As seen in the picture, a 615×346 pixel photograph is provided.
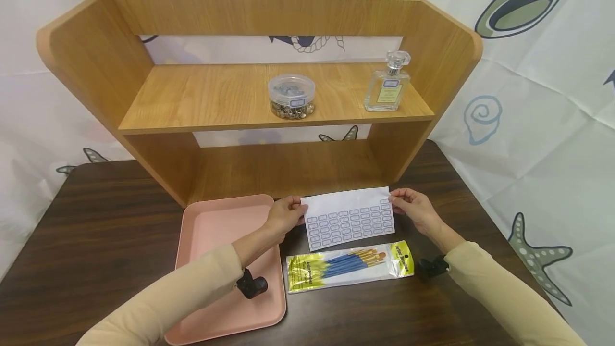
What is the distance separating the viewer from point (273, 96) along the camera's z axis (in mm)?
337

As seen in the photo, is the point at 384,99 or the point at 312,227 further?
the point at 312,227

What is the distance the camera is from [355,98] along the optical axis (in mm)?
397

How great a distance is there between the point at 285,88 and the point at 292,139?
0.296m

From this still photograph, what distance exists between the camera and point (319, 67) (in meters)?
0.462

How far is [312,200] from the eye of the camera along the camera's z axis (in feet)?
1.572

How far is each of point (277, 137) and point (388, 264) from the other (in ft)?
1.442

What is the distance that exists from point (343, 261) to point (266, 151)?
0.368 m

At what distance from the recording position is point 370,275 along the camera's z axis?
0.451 meters

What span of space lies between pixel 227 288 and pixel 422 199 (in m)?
0.397

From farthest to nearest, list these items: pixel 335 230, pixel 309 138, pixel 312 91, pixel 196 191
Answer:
pixel 309 138, pixel 196 191, pixel 335 230, pixel 312 91

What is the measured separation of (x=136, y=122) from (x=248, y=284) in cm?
30.2

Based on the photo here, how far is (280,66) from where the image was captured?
45.6 cm

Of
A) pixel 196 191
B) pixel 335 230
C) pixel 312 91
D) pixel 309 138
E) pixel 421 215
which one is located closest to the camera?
pixel 312 91

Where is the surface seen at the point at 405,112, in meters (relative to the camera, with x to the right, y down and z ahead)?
(0.149, -0.110, 0.378)

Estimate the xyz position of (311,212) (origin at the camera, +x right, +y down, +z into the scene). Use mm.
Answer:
(-6, 89, 472)

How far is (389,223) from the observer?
1.698ft

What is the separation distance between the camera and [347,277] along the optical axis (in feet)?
1.462

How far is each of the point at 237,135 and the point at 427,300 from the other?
589 millimetres

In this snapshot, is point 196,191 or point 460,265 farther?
point 196,191

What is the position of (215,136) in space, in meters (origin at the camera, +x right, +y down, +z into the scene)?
(-0.262, -0.108, 0.609)

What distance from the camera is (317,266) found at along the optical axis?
45.8cm

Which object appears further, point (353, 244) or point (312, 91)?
point (353, 244)
